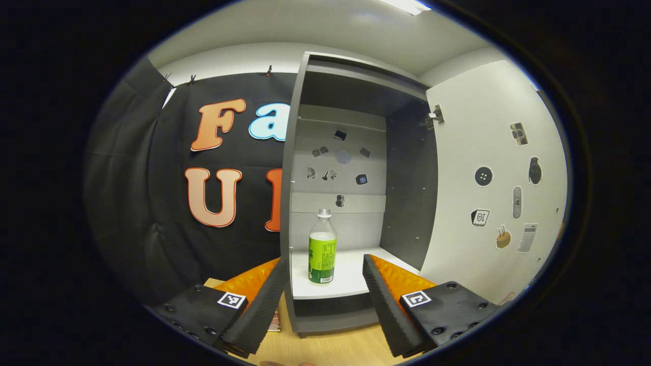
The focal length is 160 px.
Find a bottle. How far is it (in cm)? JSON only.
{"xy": [322, 252], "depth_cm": 33.0}
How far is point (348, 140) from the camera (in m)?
0.613
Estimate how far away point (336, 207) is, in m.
0.589
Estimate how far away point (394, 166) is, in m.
0.574
